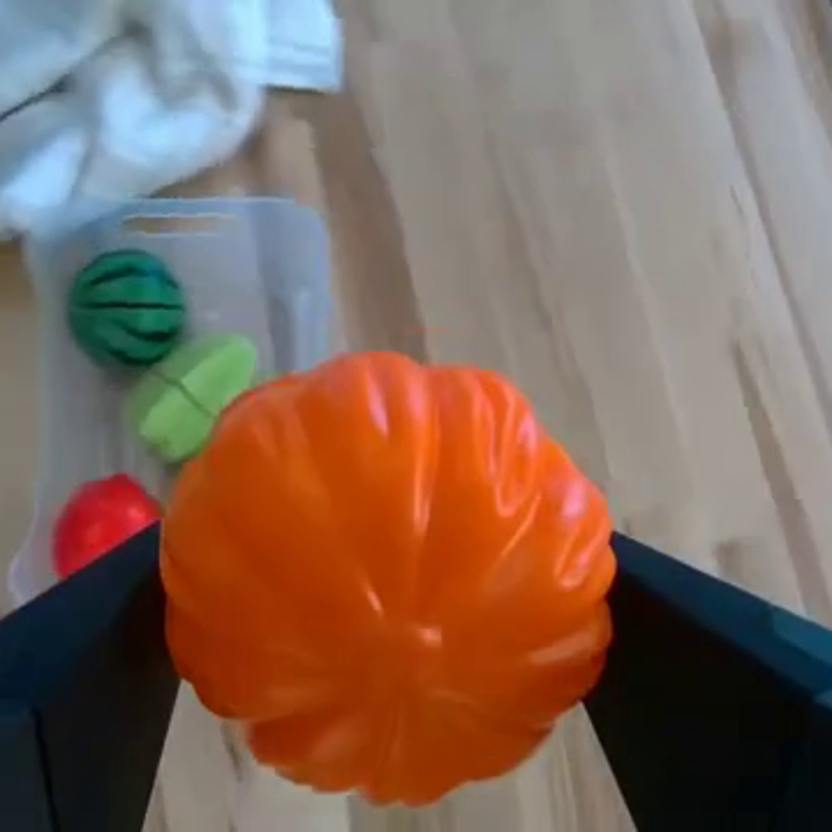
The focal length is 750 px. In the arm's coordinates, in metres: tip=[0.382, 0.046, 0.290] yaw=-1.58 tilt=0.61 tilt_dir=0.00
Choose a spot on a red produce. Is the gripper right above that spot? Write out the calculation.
Red produce: at (102, 521)
Spot straight below the gripper: (378, 549)
Offset right in the picture ≈ -0.106 m
Offset up in the picture ≈ 0.031 m
Picture right, in the arm's axes = (cos(yaw), sin(yaw)) = (cos(-1.58), sin(-1.58)) = (-0.009, -1.000)
Picture up, in the arm's axes = (-sin(yaw), cos(yaw)) = (1.000, -0.009)
Move = offset right * picture right + offset up * picture up = -0.106 * (-0.009, -1.000) + 0.031 * (1.000, -0.009) = (0.032, 0.106) m
New position = tip + move = (0.382, 0.046) + (0.032, 0.106) = (0.414, 0.152) m
Distance to move = sqrt(0.032^2 + 0.106^2) = 0.111 m
Lined up (within 0.02 m)? 0.111 >= 0.02, so no
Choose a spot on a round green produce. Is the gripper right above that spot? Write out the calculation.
Round green produce: at (123, 306)
Spot straight below the gripper: (378, 549)
Offset right in the picture ≈ -0.103 m
Offset up in the picture ≈ 0.137 m
Picture right, in the arm's axes = (cos(yaw), sin(yaw)) = (cos(-1.58), sin(-1.58)) = (-0.009, -1.000)
Picture up, in the arm's axes = (-sin(yaw), cos(yaw)) = (1.000, -0.009)
Move = offset right * picture right + offset up * picture up = -0.103 * (-0.009, -1.000) + 0.137 * (1.000, -0.009) = (0.138, 0.102) m
New position = tip + move = (0.382, 0.046) + (0.138, 0.102) = (0.520, 0.148) m
Distance to move = sqrt(0.138^2 + 0.102^2) = 0.172 m
Lined up (within 0.02 m)? 0.172 >= 0.02, so no
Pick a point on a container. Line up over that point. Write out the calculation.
Container: at (292, 262)
Spot straight below the gripper: (378, 549)
Offset right in the picture ≈ -0.022 m
Offset up in the picture ≈ 0.189 m
Picture right, in the arm's axes = (cos(yaw), sin(yaw)) = (cos(-1.58), sin(-1.58)) = (-0.009, -1.000)
Picture up, in the arm's axes = (-sin(yaw), cos(yaw)) = (1.000, -0.009)
Move = offset right * picture right + offset up * picture up = -0.022 * (-0.009, -1.000) + 0.189 * (1.000, -0.009) = (0.189, 0.020) m
New position = tip + move = (0.382, 0.046) + (0.189, 0.020) = (0.571, 0.066) m
Distance to move = sqrt(0.189^2 + 0.020^2) = 0.190 m
Lined up before moving (within 0.02 m)? 0.190 >= 0.02, so no
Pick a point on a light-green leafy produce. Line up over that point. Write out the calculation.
Light-green leafy produce: at (190, 396)
Spot straight below the gripper: (378, 549)
Offset right in the picture ≈ -0.070 m
Offset up in the picture ≈ 0.093 m
Picture right, in the arm's axes = (cos(yaw), sin(yaw)) = (cos(-1.58), sin(-1.58)) = (-0.009, -1.000)
Picture up, in the arm's axes = (-sin(yaw), cos(yaw)) = (1.000, -0.009)
Move = offset right * picture right + offset up * picture up = -0.070 * (-0.009, -1.000) + 0.093 * (1.000, -0.009) = (0.094, 0.069) m
New position = tip + move = (0.382, 0.046) + (0.094, 0.069) = (0.476, 0.115) m
Distance to move = sqrt(0.094^2 + 0.069^2) = 0.117 m
Lined up before moving (within 0.02 m)? 0.117 >= 0.02, so no
